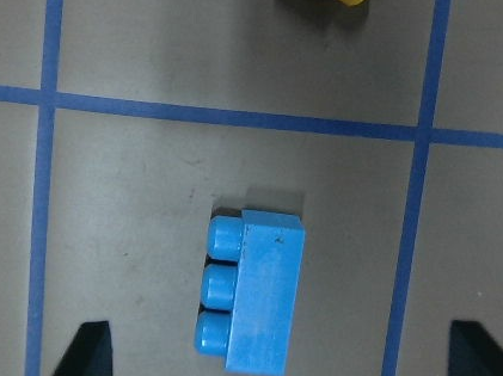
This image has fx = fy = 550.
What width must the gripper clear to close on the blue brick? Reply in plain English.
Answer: The blue brick: about 5.7 centimeters.
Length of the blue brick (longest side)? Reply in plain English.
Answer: 10.0 centimeters.
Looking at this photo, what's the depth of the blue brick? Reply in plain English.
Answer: Its depth is about 33.3 centimeters.
